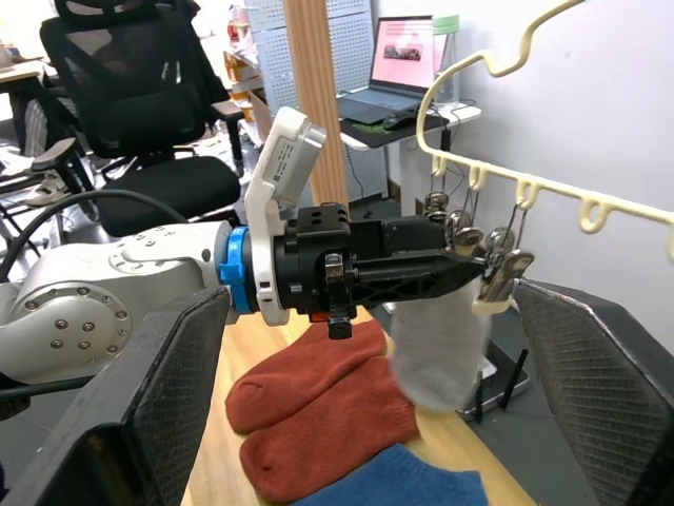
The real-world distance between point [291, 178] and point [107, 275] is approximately 10 cm.
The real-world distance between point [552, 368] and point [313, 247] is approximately 14 cm.
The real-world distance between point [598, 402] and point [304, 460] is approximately 33 cm.
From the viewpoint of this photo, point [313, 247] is 21 cm away.
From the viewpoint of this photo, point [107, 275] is 20 cm away.
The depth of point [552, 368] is 9 cm.
